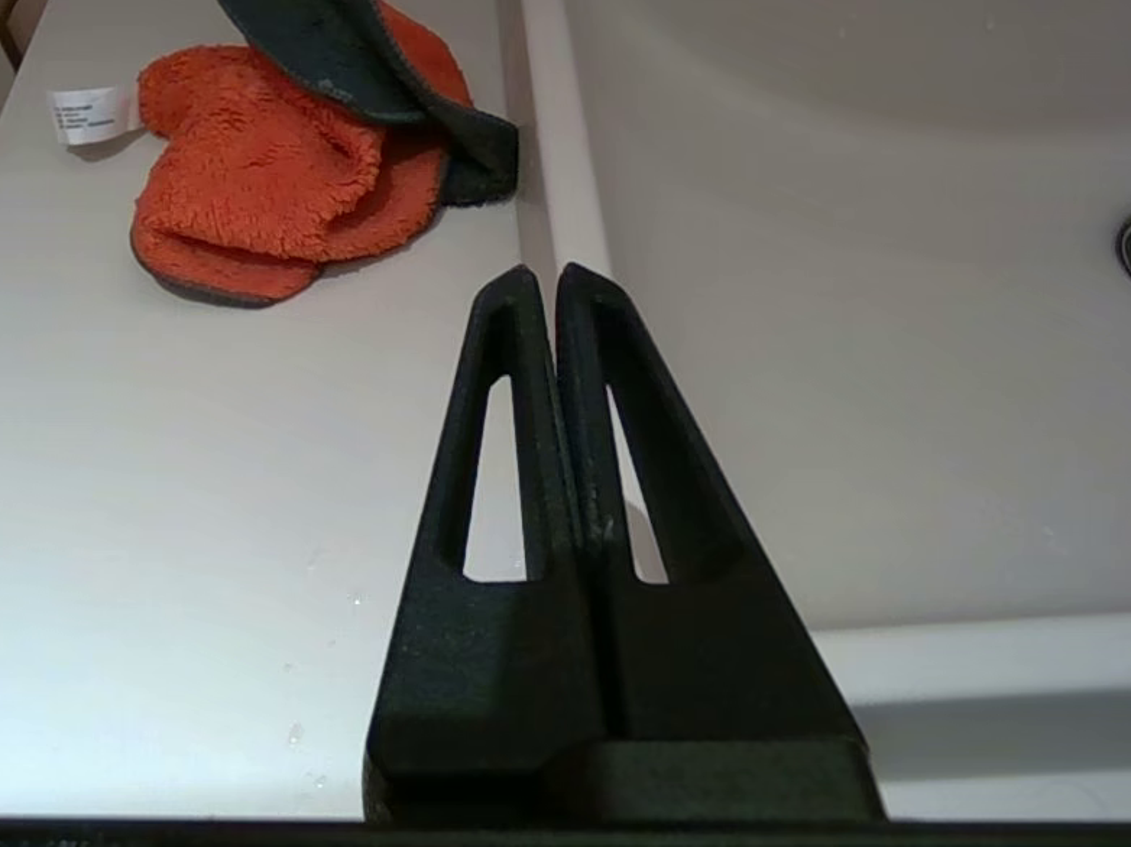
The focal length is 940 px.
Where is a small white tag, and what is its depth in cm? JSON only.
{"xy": [93, 112], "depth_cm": 37.1}
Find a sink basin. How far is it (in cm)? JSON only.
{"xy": [948, 28], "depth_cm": 43.7}
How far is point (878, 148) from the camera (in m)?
0.455
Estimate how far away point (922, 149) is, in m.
0.455
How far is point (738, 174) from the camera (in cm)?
42.7
